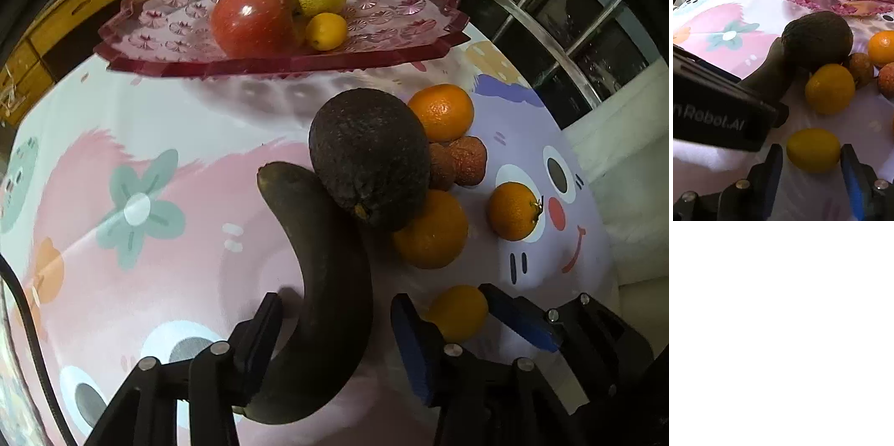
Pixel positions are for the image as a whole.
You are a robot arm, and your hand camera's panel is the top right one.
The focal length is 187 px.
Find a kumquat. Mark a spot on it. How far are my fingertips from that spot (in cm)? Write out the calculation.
Where the fingertips would meet: pixel (813, 151), depth ≈ 12.9 cm
Kumquat: pixel (813, 150), depth ≈ 11.0 cm
Ahead = object depth - fingertip depth = 11.0 - 12.9 = -1.9 cm
Right of the fingertips ≈ 0.0 cm
Down from the fingertips ≈ -0.6 cm
Distance = √(ahead² + right² + down²) = √((-1.9)² + 0.0² + (-0.6)²) = 2.0 cm
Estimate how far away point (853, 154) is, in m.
0.10
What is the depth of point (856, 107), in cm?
16.2
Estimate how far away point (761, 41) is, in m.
0.22
